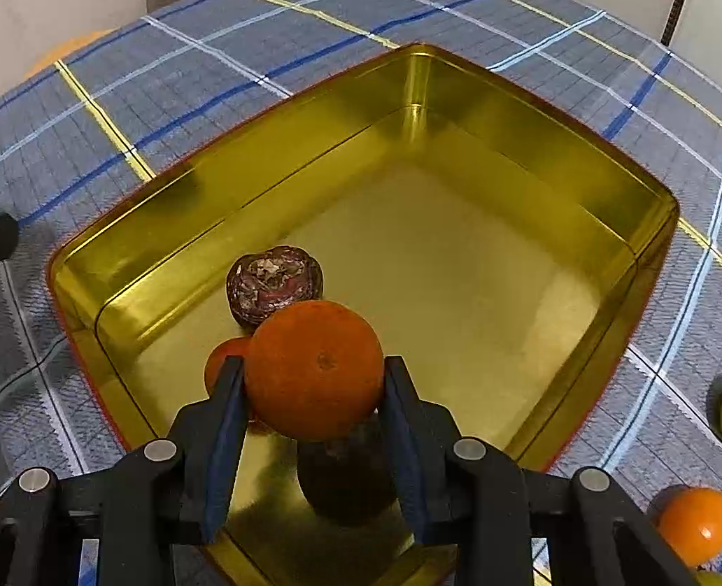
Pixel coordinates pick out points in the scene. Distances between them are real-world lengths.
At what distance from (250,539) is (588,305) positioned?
18.0cm

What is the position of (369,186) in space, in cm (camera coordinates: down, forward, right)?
(-5.6, 22.2, 0.5)

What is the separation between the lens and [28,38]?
93.5cm

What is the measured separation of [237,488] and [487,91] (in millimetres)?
229

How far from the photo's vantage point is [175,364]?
0.170 meters

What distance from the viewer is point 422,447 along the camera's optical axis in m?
0.084

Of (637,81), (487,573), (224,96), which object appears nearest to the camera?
(487,573)

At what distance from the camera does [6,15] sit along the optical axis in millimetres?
815

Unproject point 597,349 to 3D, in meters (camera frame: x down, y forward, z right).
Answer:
(0.028, 0.176, 0.109)

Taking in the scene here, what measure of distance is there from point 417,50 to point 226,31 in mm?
211

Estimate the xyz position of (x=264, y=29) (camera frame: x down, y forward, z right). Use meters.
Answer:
(-0.233, 0.323, -0.081)

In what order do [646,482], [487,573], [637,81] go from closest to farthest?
[487,573]
[646,482]
[637,81]

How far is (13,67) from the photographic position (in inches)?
38.01

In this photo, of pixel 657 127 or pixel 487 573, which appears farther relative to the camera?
pixel 657 127

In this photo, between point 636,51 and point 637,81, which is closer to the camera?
point 637,81

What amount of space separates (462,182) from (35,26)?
1569 mm

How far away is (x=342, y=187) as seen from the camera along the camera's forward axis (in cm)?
22.1

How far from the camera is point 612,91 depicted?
294 mm

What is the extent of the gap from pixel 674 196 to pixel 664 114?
0.206 metres

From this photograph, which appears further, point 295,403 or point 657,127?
point 657,127

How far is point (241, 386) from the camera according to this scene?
0.345ft

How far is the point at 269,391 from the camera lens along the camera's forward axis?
10.3 cm

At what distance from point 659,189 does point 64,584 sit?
252mm
